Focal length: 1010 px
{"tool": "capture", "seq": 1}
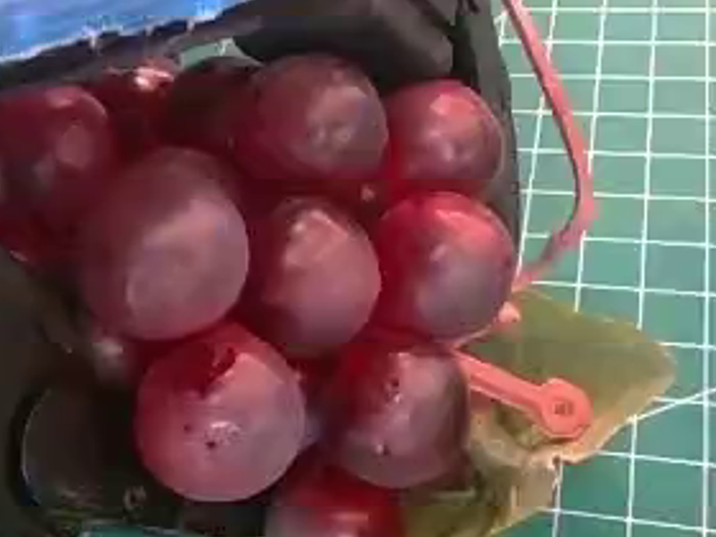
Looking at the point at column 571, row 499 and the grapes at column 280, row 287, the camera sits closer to the grapes at column 280, row 287.
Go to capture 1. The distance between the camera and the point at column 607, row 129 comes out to 18 centimeters.
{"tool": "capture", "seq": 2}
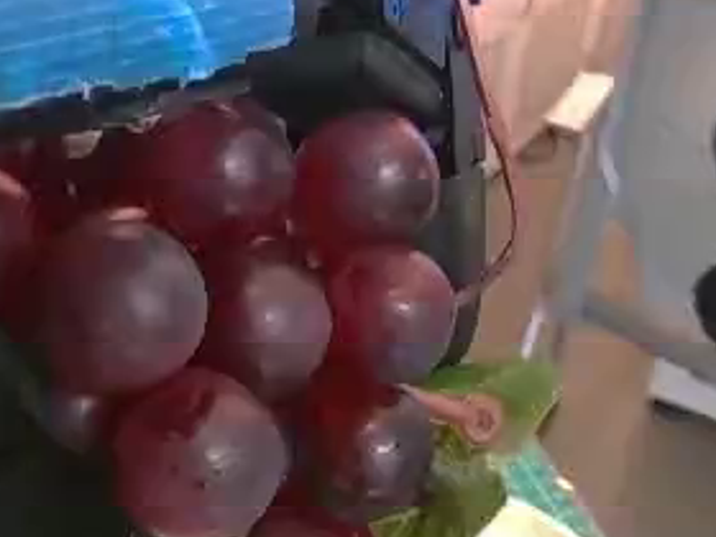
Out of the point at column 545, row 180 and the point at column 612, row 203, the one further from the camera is the point at column 545, row 180.
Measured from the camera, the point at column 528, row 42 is 248 centimeters away.
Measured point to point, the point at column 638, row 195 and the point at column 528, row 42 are 147 centimeters apart.
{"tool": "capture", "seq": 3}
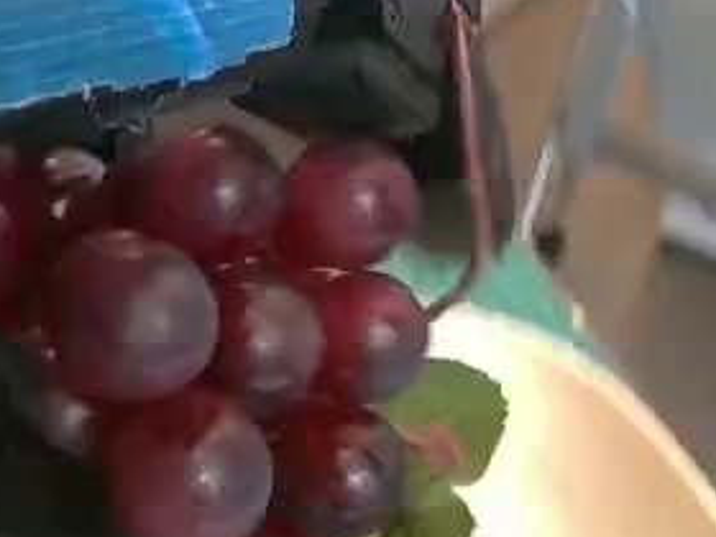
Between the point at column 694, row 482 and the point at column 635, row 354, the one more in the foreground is the point at column 694, row 482.
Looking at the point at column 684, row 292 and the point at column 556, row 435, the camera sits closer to the point at column 556, row 435.
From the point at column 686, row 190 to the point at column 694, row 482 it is 92 centimeters.
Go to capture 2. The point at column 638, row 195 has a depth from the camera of 110 centimeters.
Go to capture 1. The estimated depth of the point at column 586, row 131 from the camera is 19 centimeters.
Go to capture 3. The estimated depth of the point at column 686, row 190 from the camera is 115 centimeters.
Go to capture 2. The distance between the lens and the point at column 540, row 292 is 124 centimeters.
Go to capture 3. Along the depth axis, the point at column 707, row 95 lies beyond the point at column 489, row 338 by 75 centimeters.
